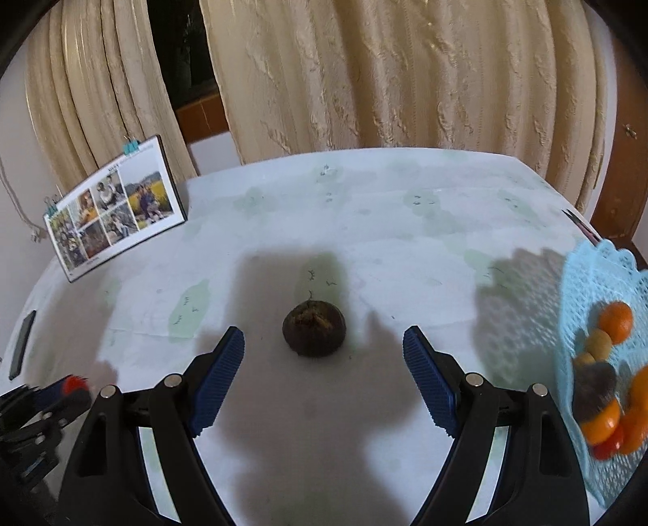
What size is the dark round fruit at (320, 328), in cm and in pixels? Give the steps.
Real span ≈ 4.1 cm
Edge pixels: (282, 328), (345, 328)
Apparent span = 345 - 282 = 63 px
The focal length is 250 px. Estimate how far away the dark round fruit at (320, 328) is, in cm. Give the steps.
Distance = focal length * real span / apparent span = 250 * 4.1 / 63 = 16.3 cm
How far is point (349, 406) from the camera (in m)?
0.128
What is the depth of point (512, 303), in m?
0.153
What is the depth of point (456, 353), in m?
0.138
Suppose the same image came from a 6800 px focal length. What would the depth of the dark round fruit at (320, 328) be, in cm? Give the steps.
Distance = focal length * real span / apparent span = 6800 * 4.1 / 63 = 442.5 cm
